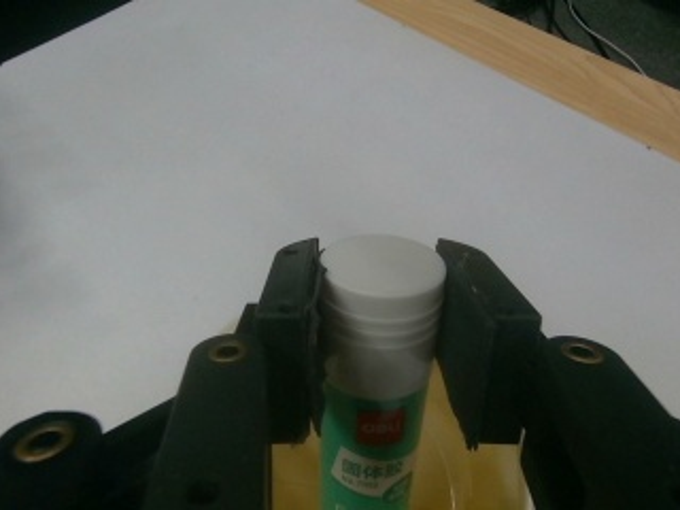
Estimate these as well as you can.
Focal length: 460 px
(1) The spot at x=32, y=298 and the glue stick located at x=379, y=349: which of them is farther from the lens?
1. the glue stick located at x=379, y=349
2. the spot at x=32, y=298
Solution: 2
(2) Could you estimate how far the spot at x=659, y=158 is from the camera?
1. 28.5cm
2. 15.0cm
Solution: 1
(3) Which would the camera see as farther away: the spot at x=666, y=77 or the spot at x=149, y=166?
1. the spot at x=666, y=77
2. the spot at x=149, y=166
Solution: 1
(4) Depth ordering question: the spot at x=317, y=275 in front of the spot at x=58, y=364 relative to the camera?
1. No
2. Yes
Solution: 2
